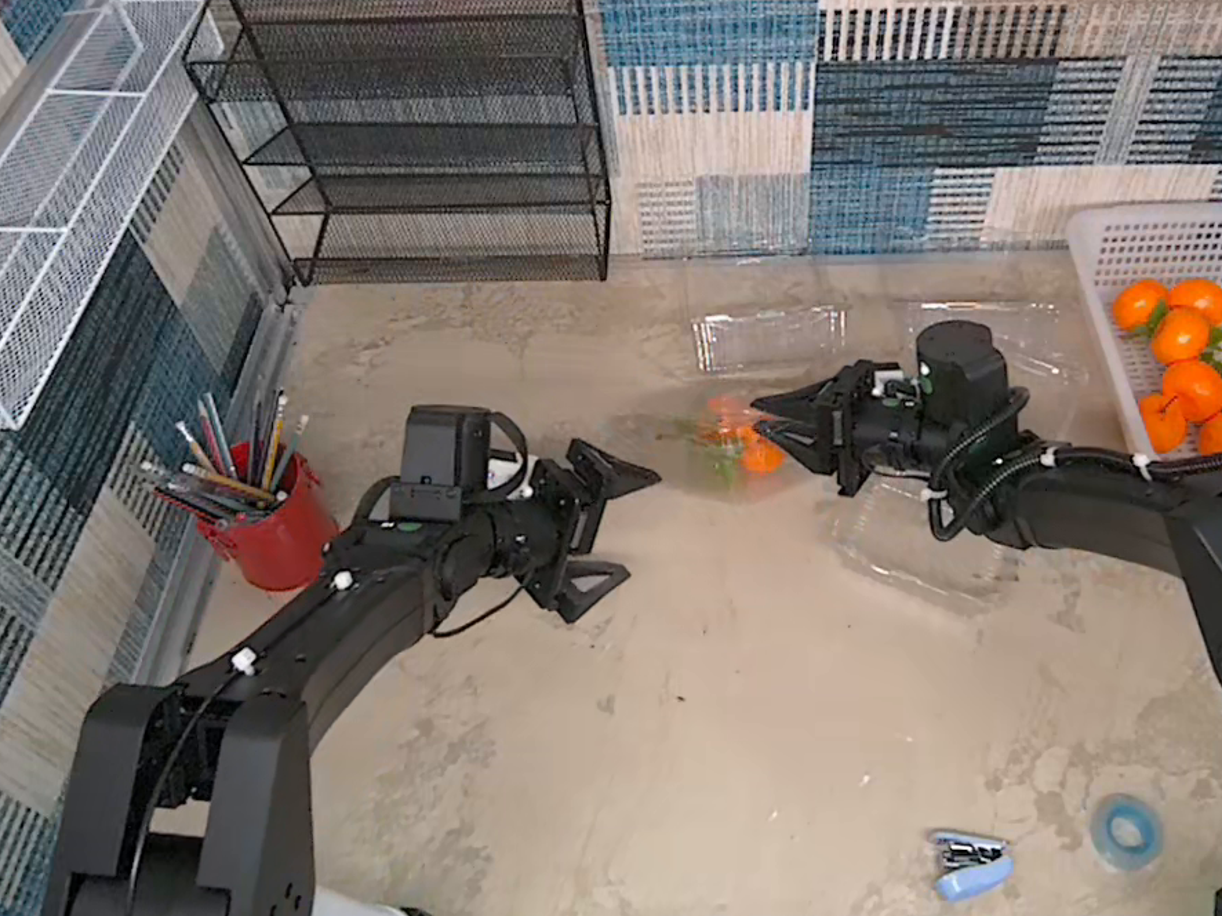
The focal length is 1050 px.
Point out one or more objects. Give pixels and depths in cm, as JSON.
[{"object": "orange in middle container", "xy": [1164, 413], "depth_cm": 102.6}, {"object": "orange pair with leaves", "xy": [1142, 304], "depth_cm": 110.9}, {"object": "red pencil cup", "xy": [259, 497], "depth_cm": 93.1}, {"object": "black wire shelf rack", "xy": [404, 127], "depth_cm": 112.5}, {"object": "blue tape roll", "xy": [1126, 832], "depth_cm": 83.0}, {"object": "blue stapler", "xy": [971, 867], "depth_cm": 79.9}]
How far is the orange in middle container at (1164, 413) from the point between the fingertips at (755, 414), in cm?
41.8
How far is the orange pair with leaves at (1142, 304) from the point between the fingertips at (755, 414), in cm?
46.8
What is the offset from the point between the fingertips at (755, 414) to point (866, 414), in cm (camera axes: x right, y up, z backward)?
9.0, 0.3, 6.6
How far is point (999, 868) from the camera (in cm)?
80.3
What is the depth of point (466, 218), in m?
1.21
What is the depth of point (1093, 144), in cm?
116.0
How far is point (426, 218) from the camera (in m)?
1.22
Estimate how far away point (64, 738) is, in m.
0.87
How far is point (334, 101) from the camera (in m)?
1.10
